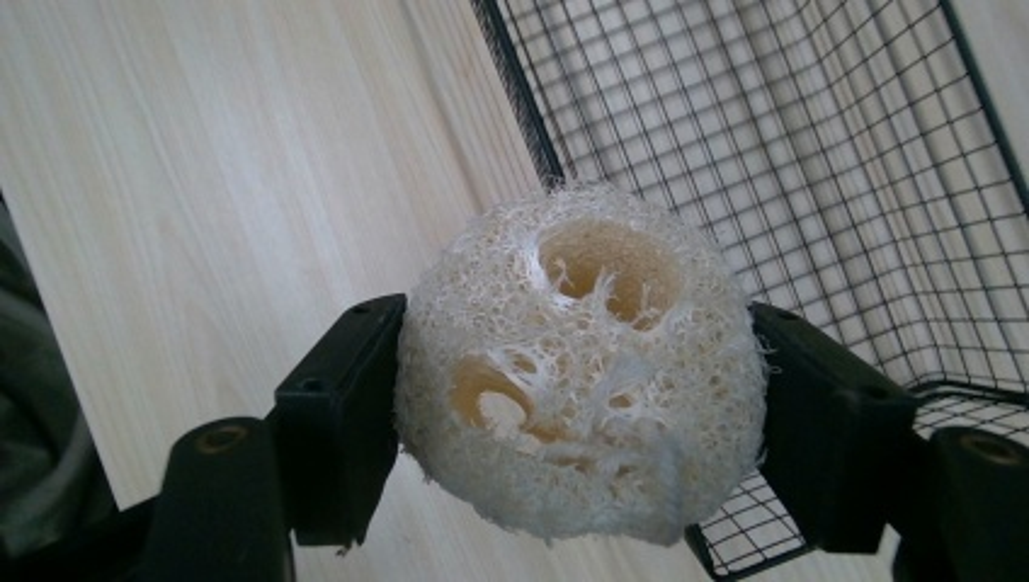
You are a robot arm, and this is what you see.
the loofah sponge seen at column 581, row 381 broader than 10 cm
Answer yes or no. No.
Distance of the loofah sponge seen at column 581, row 381 from the lens (cm)? Leave out the unit. 7.6
What's the distance from my viewpoint to the basket seen at column 792, row 115 (cm)? Leave out the unit. 25.2
If you stretched a string from the basket seen at column 792, row 115 straight to the loofah sponge seen at column 581, row 381, how long would it be (cm)? Leave out the unit. 23.7
